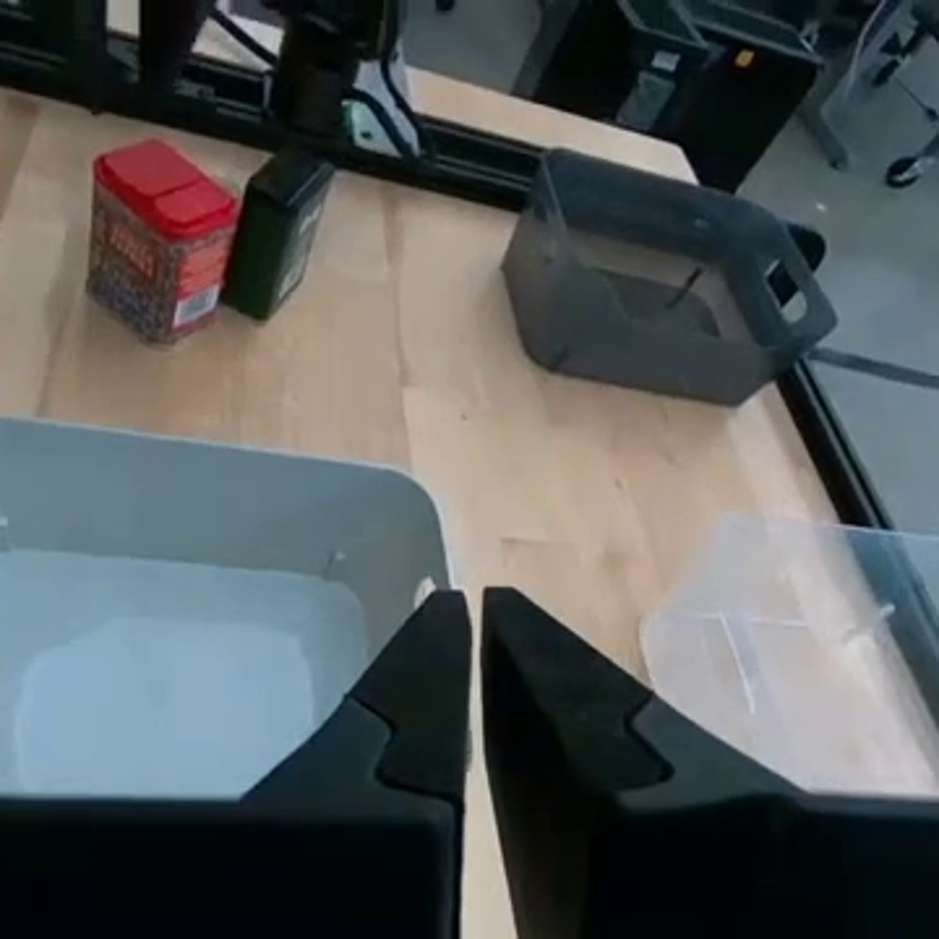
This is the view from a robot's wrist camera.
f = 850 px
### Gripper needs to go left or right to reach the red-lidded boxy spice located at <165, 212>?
Left

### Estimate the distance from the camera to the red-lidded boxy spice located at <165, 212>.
~39.7 centimetres

